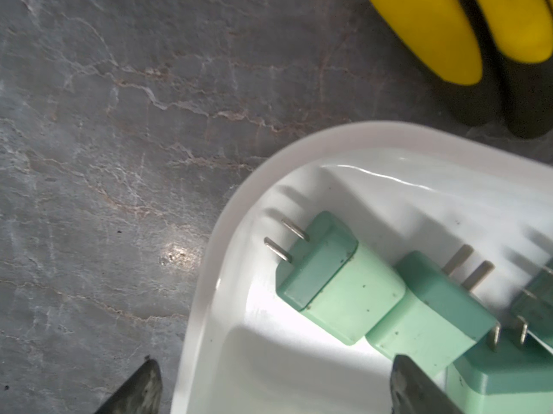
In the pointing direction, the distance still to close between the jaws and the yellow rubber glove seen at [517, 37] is 2.1in.
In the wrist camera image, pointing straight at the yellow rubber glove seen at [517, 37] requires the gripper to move up.
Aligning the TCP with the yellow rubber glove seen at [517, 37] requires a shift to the right.
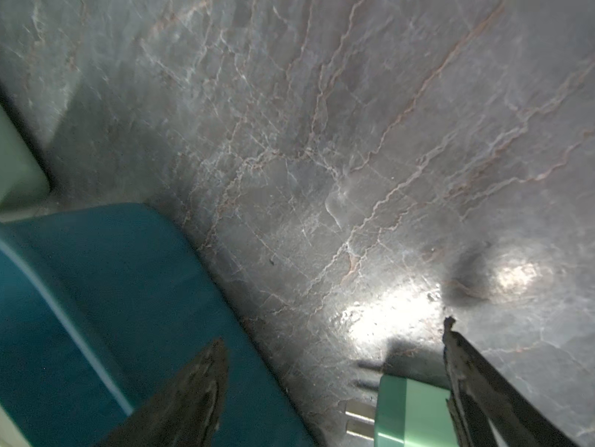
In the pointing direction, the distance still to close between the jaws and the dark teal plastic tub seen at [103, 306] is 0.4in.
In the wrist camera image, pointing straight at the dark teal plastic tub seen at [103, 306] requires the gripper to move up.
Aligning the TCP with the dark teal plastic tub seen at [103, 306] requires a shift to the left.
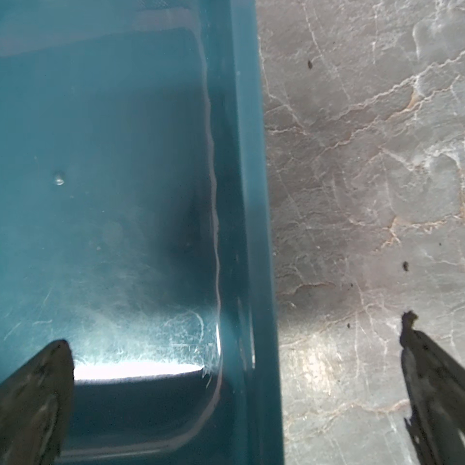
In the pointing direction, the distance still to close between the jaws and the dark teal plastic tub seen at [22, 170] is 2.6in.
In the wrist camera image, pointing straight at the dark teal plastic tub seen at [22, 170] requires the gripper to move up.
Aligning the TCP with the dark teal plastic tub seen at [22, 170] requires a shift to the left.
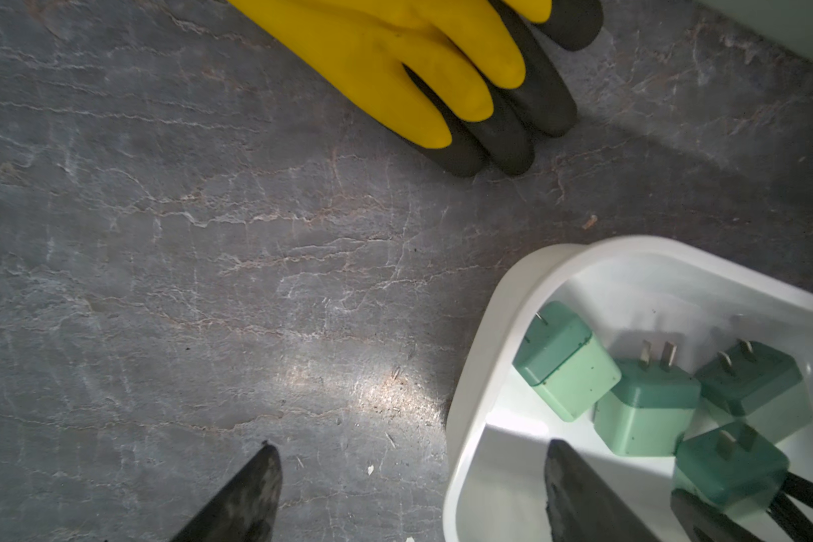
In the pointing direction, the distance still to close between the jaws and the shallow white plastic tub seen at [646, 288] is 4.2in.
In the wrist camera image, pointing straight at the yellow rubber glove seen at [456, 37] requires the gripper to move up.
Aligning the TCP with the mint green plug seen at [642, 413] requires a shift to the right.
